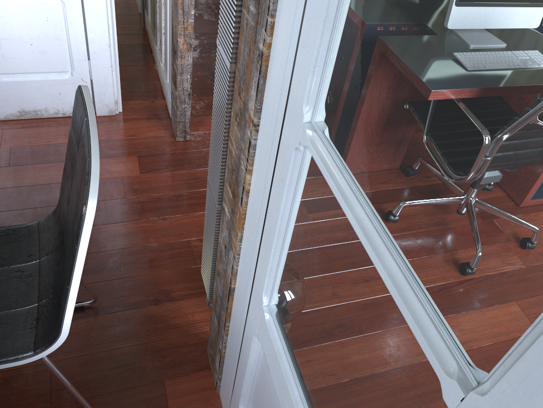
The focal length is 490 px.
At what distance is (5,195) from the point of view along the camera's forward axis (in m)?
2.08

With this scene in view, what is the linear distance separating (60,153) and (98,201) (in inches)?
15.3

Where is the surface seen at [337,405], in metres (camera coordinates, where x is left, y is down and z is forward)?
(-0.10, 0.29, 0.74)

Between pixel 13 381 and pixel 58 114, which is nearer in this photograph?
pixel 13 381

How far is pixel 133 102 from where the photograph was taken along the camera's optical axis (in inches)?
106

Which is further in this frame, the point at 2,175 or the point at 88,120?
the point at 2,175

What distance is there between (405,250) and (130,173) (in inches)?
76.9

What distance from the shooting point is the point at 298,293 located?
32.9 inches

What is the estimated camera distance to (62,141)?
7.81 ft

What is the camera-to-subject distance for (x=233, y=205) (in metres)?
1.11

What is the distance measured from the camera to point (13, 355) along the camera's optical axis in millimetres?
1129

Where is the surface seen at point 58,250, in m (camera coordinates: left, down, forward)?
(0.56, 0.12, 1.29)

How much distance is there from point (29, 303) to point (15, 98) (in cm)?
151

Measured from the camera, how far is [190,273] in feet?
6.34

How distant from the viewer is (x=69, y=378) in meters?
1.58

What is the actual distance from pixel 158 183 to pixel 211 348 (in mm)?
918

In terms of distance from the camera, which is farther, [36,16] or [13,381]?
[36,16]

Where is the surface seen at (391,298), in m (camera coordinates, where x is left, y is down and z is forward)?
(-0.13, 0.10, 0.55)

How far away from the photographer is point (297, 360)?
88 cm

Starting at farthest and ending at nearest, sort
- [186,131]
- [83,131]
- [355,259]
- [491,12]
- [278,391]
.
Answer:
[186,131] → [83,131] → [278,391] → [355,259] → [491,12]

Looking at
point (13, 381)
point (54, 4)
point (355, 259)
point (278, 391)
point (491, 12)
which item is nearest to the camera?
point (491, 12)

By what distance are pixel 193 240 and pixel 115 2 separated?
2.39m
